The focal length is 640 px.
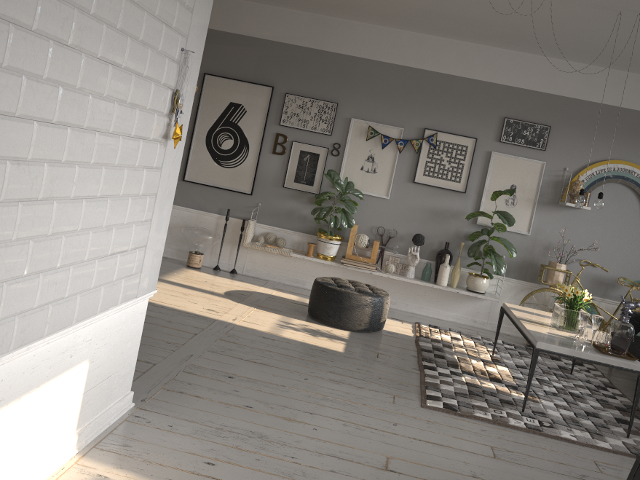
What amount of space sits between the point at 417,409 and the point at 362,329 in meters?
1.66

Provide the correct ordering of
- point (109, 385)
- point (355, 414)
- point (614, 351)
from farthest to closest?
point (614, 351)
point (355, 414)
point (109, 385)

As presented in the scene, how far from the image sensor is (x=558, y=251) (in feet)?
21.8

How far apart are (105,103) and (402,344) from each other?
12.8 feet

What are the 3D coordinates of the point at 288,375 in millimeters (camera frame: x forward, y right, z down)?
(4220, -199, 866)

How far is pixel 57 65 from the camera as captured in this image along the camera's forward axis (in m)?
1.91

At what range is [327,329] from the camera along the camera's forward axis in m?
5.60

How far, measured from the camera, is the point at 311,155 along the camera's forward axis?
709 centimetres

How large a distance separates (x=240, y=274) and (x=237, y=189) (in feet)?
3.09

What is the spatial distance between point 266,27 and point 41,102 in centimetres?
554

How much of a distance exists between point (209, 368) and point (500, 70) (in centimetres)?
459

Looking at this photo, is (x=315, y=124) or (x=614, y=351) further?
(x=315, y=124)

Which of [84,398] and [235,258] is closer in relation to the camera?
[84,398]

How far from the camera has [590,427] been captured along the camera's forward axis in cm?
436

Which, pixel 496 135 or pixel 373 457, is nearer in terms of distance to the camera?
pixel 373 457

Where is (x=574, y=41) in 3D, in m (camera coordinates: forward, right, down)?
(5.90, 2.41, -1.87)

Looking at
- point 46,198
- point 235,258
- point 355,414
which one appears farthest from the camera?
point 235,258

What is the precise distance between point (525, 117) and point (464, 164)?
2.68 ft

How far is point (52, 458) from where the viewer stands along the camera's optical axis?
2.55m

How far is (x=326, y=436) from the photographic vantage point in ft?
11.2

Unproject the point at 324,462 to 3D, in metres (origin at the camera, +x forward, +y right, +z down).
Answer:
(3.11, 0.02, 1.04)

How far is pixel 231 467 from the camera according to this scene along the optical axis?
289 centimetres

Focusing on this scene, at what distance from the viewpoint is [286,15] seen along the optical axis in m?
7.01
